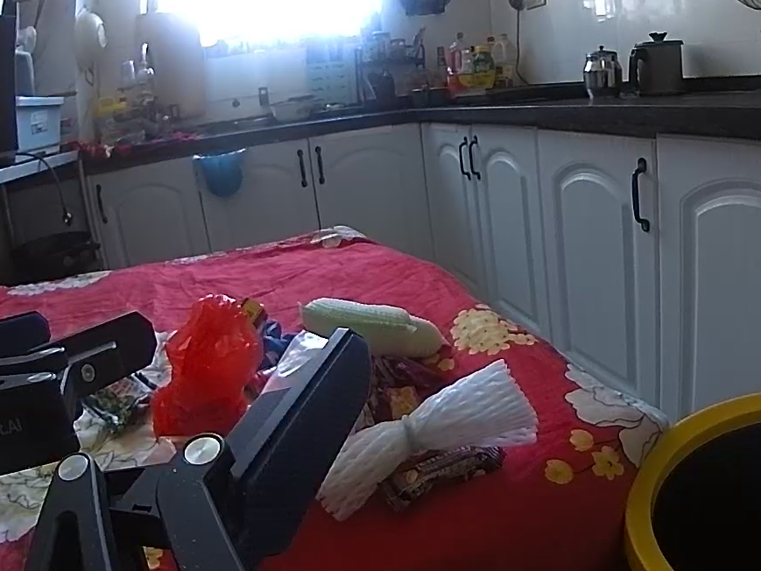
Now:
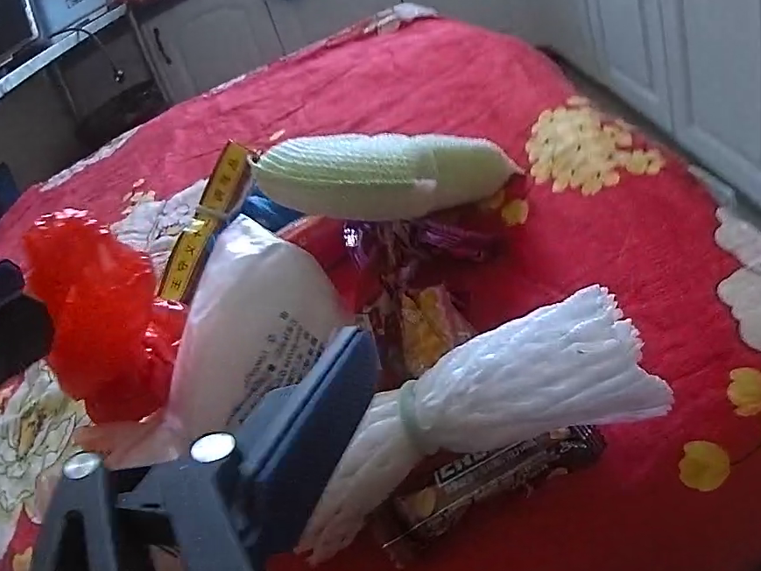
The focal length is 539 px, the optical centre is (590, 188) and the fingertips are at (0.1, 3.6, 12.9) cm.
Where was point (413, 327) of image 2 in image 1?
[398, 404]
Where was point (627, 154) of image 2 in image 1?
[514, 335]
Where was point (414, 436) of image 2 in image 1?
[409, 436]
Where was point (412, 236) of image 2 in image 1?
[390, 365]
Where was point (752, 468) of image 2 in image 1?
[586, 477]
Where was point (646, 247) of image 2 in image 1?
[525, 379]
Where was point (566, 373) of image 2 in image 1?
[491, 397]
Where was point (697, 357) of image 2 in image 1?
[553, 425]
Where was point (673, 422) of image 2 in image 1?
[540, 451]
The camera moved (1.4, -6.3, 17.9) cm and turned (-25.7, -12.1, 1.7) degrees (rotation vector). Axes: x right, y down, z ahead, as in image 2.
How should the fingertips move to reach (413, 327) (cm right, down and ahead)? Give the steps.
In image 1: (398, 404)
Lens distortion: too large to triangulate
Estimated depth ≈ 18.9 cm
Right of the camera ≈ -6.6 cm
Down from the camera ≈ 5.2 cm
Offset = (right, down, depth) - fingertips = (-6.6, 5.2, 18.9) - (0.1, 3.6, 12.9) = (-6.7, 1.6, 6.0) cm
Is that point where the fingertips would close? no
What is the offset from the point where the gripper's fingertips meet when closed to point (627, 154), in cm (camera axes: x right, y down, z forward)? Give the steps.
In image 1: (514, 335)
Lens distortion: too large to triangulate
Estimated depth ≈ 27.8 cm
Right of the camera = (x - centre x) × depth / focal length = (627 - 590) × 27.8 / 539 = 1.9 cm
Down from the camera = (y - centre y) × depth / focal length = (154 - 188) × 27.8 / 539 = -1.8 cm
Offset = (right, down, depth) - fingertips = (1.9, -1.8, 27.8) - (0.1, 3.6, 12.9) = (1.8, -5.4, 14.9) cm
Is that point where the fingertips would close? no
